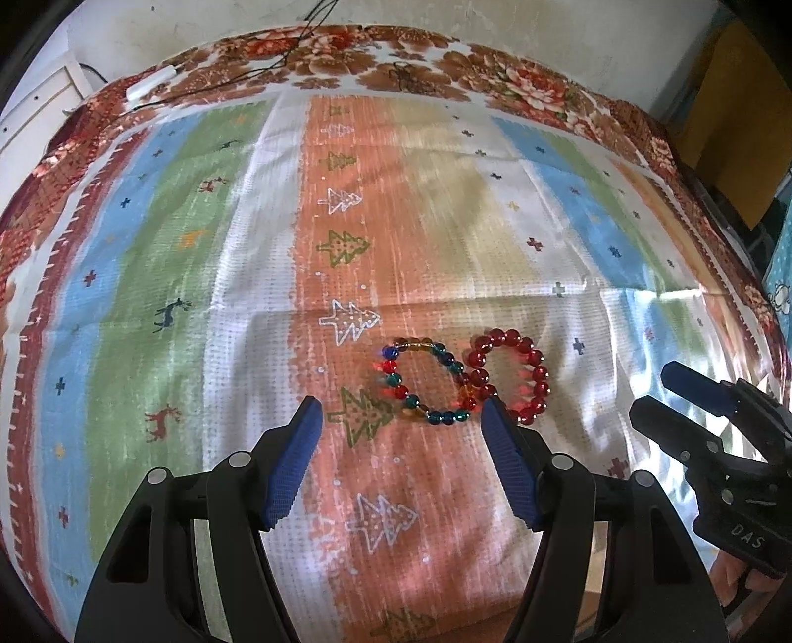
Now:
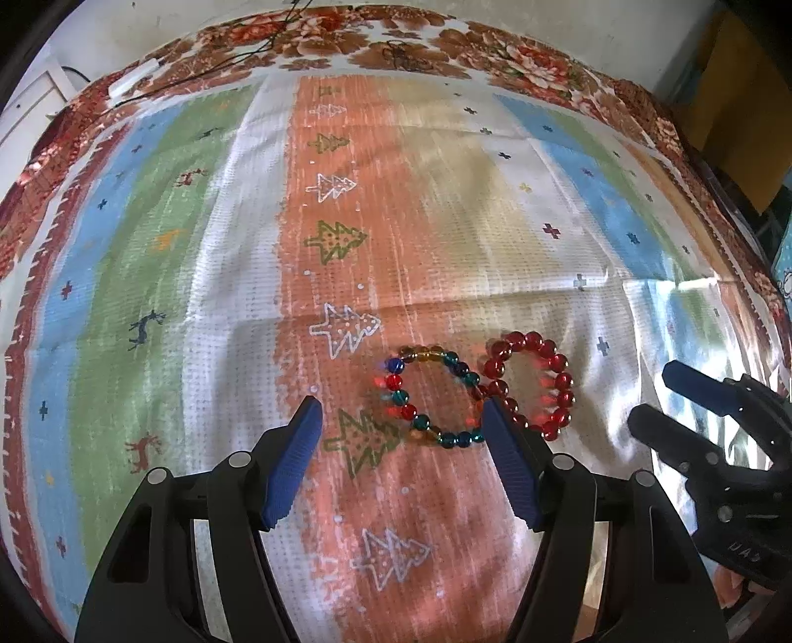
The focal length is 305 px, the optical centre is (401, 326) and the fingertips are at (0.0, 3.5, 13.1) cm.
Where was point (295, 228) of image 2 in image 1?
[308, 235]
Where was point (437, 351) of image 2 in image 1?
[427, 342]
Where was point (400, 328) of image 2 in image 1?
[396, 322]
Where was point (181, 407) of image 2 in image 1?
[202, 382]
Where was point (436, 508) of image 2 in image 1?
[423, 478]
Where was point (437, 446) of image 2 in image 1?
[425, 423]
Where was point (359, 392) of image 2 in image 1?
[359, 374]
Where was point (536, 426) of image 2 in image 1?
[514, 411]
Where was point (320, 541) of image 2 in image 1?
[319, 502]
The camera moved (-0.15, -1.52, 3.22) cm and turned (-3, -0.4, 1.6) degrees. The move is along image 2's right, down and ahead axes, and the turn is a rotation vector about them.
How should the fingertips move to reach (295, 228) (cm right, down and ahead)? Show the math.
In image 1: (308, 235)
Lens distortion: too large to triangulate
Depth ≈ 20.8 cm
Right of the camera ≈ -7.8 cm
Down from the camera ≈ -7.3 cm
From the fingertips = (right, down, depth) - fingertips = (-7.8, -7.3, 20.8) - (0.0, 3.5, 13.1) = (-7.8, -10.8, 7.7) cm
Would closing now pinch that exact spot? no
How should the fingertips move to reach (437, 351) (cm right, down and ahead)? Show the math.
In image 1: (427, 342)
Lens distortion: small
Without the rotation = (427, 342) rotated by (3, 0.4, -1.6) degrees = (429, 325)
Shift in y = 325 - 351 = -26 px
Pixels from centre = 325 - 326 = -1 px
Depth = (focal length * move down - pixels from centre * move ahead) / shift = (305 * (-1.52) - (-1) * 3.22) / (-26) = (-463.6 - (-3.22)) / (-26) = -460.38 / (-26) = 17.7 cm
Right of the camera = (x - centre x) * depth / focal length = (437 - 401) * 17.7 / 305 = 2.1 cm
Down from the camera = (y - centre y) * depth / focal length = (351 - 326) * 17.7 / 305 = 1.5 cm
From the fingertips = (right, down, depth) - fingertips = (2.1, 1.5, 17.7) - (0.0, 3.5, 13.1) = (2.1, -2.0, 4.6) cm
Would closing now pinch that exact spot? no
